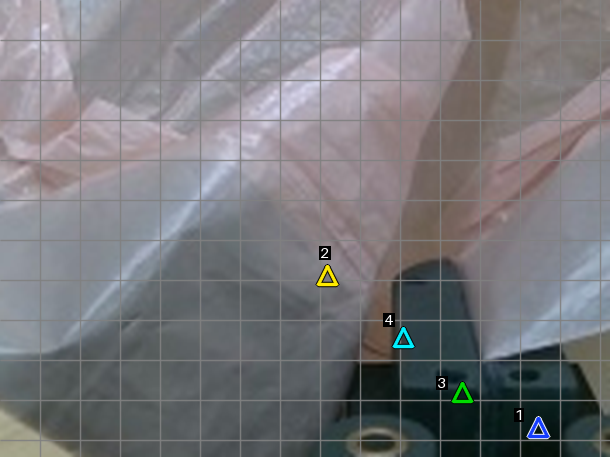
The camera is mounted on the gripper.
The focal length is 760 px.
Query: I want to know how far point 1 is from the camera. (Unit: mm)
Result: Roughly 79 millimetres from the viewpoint.
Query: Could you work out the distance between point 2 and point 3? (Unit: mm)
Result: About 25 millimetres.
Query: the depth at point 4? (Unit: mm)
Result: Close to 90 millimetres.
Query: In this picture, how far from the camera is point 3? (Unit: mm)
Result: About 79 millimetres.
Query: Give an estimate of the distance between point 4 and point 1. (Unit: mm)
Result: About 19 millimetres apart.
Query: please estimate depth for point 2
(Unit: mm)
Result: Estimated at 96 millimetres.
